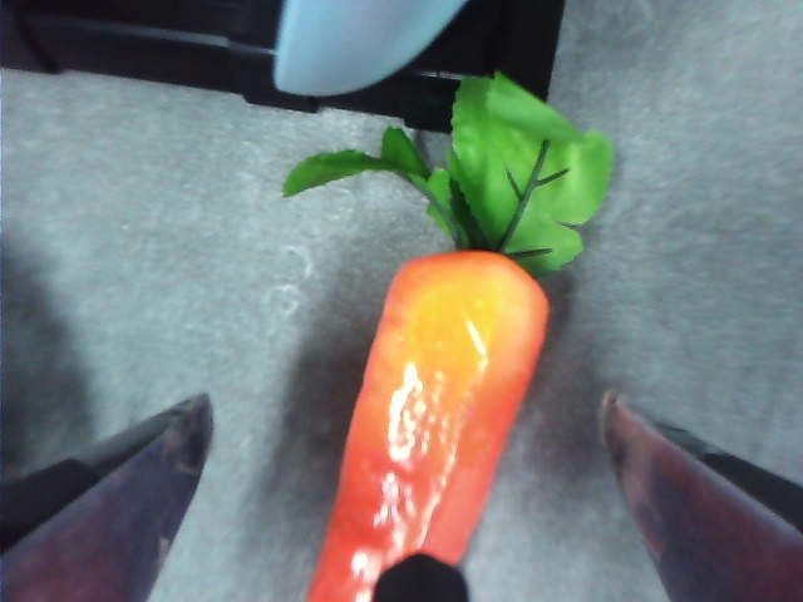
Relative to the jaws and in their own frame, the carrot located at (439,401) is 1 cm to the right, 1 cm up and 1 cm back.
